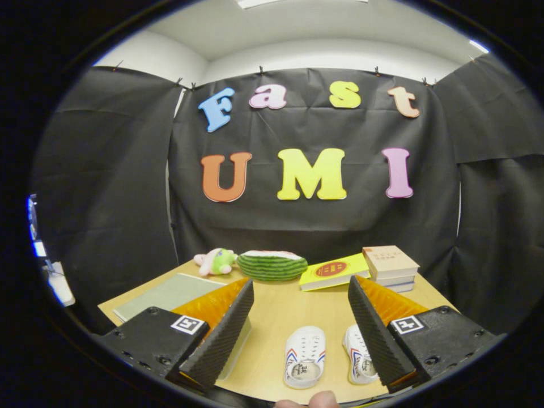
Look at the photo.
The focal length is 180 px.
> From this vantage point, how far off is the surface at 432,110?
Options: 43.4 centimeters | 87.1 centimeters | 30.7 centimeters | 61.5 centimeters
61.5 centimeters
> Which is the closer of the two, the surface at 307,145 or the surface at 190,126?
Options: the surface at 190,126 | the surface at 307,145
the surface at 307,145
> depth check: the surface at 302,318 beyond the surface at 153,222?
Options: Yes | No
No
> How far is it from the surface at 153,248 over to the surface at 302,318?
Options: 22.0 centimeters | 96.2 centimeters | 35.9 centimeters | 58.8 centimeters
96.2 centimeters
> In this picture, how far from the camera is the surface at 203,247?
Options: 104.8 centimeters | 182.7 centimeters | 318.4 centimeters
104.8 centimeters
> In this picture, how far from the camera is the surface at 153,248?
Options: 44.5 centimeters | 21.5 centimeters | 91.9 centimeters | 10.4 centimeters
91.9 centimeters
